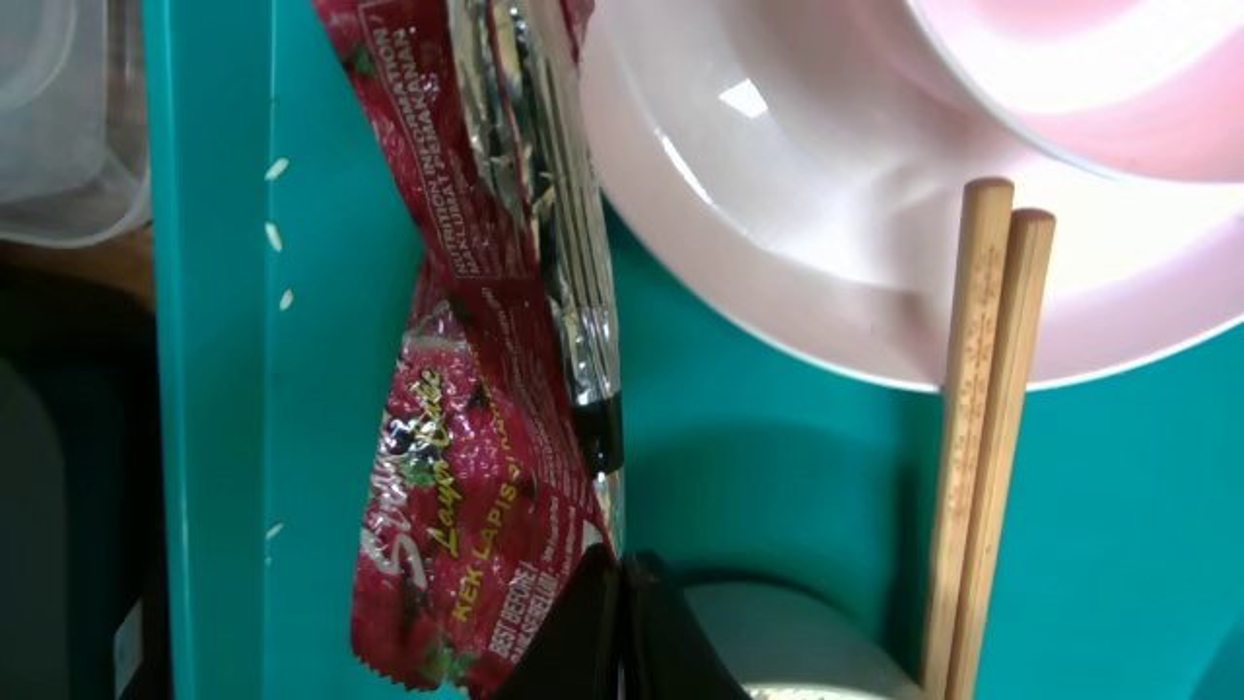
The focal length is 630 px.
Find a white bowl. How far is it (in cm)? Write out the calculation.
Pixel: (788, 164)
Edge pixels: (822, 365), (946, 105)
Size in the image = sqrt((946 - 822)**2 + (365 - 105)**2) = 288 px
True size ~ 5.8 cm
Distance = focal length * true size / size in the image = 630 * 5.8 / 288 = 12.7 cm
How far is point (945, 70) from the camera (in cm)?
8.7
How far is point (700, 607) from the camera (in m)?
0.154
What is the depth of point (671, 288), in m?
0.145
